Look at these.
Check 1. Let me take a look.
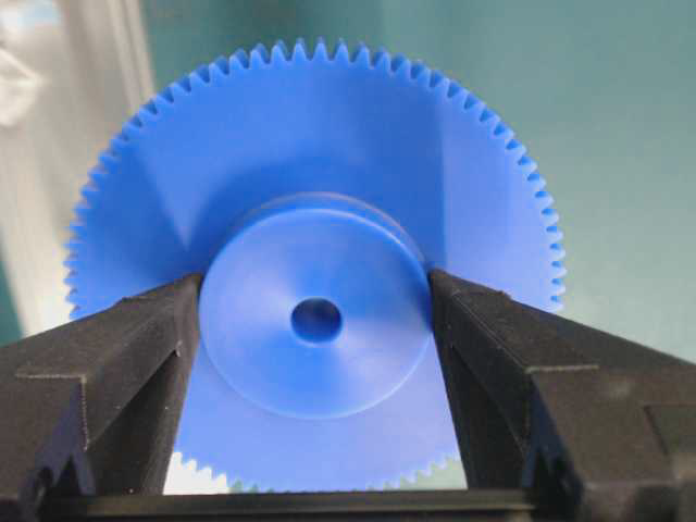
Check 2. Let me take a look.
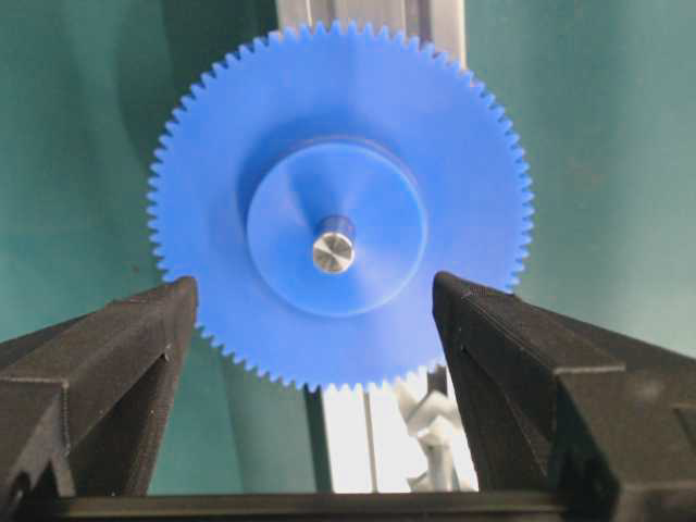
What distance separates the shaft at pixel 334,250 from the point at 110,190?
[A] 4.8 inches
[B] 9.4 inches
[A] 4.8 inches
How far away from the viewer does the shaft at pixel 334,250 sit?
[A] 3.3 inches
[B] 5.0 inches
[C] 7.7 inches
[C] 7.7 inches
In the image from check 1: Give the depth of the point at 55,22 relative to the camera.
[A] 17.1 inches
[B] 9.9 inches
[B] 9.9 inches
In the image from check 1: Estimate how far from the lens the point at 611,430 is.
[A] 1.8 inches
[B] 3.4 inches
[B] 3.4 inches
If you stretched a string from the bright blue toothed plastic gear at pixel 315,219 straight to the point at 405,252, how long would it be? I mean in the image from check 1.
0.9 inches
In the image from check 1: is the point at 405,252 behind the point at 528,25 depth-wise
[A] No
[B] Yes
[A] No
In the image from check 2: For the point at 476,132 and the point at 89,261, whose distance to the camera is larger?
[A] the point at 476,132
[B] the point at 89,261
[B] the point at 89,261
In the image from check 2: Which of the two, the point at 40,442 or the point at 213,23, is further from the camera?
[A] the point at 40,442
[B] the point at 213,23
[B] the point at 213,23
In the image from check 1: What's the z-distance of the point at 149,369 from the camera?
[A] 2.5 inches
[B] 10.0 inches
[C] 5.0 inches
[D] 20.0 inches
[C] 5.0 inches
